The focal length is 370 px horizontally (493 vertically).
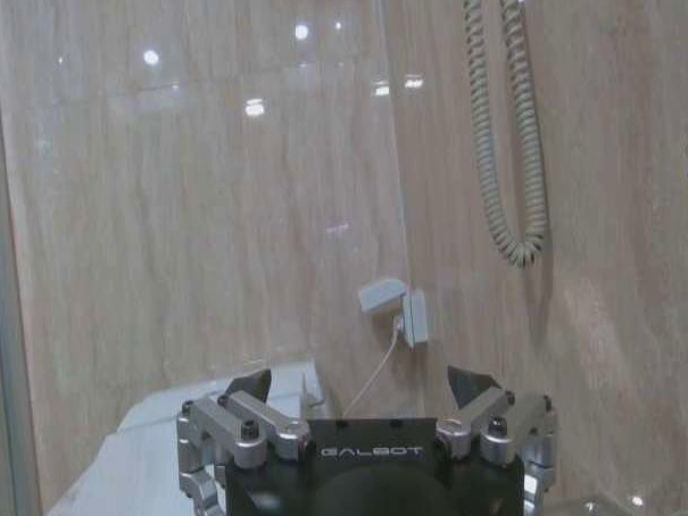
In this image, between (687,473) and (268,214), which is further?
(268,214)

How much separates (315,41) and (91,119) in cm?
63.9

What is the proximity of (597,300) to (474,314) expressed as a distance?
30.8cm

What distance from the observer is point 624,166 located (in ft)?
0.909

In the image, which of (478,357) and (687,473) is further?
(478,357)

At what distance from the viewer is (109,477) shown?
0.533 m

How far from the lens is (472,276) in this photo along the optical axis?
2.008ft

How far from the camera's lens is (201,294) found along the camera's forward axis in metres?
0.990

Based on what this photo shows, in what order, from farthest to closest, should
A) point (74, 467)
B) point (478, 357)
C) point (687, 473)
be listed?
point (74, 467) > point (478, 357) > point (687, 473)

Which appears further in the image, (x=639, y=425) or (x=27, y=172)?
(x=27, y=172)

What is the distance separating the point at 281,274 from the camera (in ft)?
3.263

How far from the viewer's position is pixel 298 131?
1.023 meters

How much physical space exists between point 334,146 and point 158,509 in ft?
2.491

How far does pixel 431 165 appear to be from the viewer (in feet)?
2.651

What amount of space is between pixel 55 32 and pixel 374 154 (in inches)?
36.32

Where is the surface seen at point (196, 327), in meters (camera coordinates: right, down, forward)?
(-0.397, 0.140, 0.984)

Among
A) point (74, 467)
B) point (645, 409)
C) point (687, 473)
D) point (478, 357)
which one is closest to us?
point (687, 473)

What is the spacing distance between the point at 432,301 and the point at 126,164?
2.820 feet

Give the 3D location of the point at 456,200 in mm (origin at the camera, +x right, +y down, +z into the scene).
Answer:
(203, -78, 668)

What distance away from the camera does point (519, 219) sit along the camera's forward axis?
1.454 feet

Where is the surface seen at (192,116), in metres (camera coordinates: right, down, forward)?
(-0.419, -0.293, 1.023)

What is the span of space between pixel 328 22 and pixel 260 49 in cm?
19.8

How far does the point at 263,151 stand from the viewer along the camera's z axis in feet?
3.339
